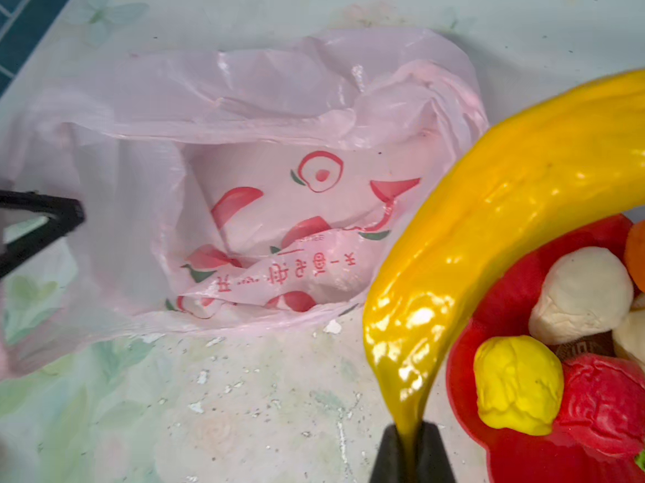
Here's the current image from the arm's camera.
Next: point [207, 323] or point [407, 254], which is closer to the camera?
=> Point [407, 254]
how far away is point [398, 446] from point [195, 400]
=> 34.9 centimetres
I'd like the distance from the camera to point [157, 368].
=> 41.2 centimetres
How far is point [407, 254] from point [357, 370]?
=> 28.6 centimetres
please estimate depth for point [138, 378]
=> 41.5 centimetres
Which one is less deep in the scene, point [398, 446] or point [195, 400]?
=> Point [398, 446]
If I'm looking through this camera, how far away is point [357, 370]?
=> 35.3 centimetres
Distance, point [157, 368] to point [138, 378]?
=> 1.9 centimetres
